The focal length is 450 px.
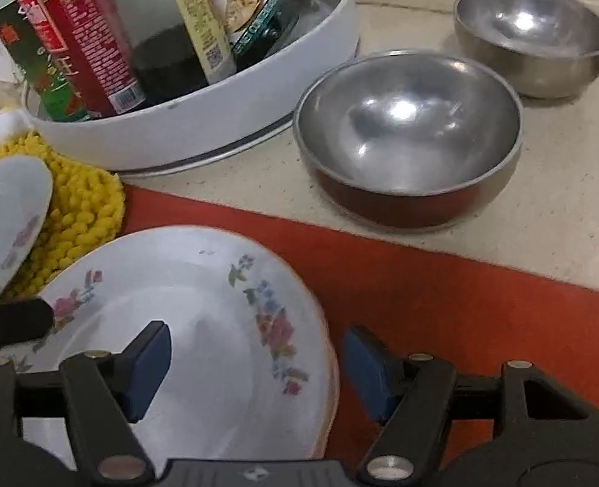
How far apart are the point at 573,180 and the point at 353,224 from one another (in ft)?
0.46

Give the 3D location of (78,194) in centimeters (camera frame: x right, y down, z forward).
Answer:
(-14.6, -3.2, 27.7)

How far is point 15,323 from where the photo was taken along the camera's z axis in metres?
0.16

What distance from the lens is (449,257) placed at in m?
0.22

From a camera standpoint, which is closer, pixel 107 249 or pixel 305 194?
pixel 107 249

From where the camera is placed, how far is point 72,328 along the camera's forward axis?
0.22 meters

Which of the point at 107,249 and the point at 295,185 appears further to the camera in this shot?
the point at 295,185

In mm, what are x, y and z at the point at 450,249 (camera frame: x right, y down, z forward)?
(78, 3, 226)

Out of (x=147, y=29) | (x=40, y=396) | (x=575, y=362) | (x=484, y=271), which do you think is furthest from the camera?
(x=147, y=29)

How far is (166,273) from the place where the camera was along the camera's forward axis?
226mm

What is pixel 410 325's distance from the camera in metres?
0.20

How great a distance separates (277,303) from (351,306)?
0.125ft

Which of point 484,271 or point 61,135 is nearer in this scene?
point 484,271

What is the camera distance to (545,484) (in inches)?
2.00

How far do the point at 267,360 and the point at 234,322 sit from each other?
27mm

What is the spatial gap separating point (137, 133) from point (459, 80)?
19.5cm

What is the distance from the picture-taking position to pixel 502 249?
220 millimetres

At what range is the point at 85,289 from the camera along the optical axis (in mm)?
226

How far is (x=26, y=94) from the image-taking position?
12.78 inches

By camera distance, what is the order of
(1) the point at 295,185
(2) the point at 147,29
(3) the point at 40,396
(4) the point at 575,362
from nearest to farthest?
1. (3) the point at 40,396
2. (4) the point at 575,362
3. (2) the point at 147,29
4. (1) the point at 295,185

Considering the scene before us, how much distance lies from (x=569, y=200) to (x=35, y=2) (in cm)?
33.6

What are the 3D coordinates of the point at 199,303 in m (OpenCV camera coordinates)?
(-0.048, 0.029, 0.216)

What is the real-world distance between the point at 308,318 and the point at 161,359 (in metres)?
0.08
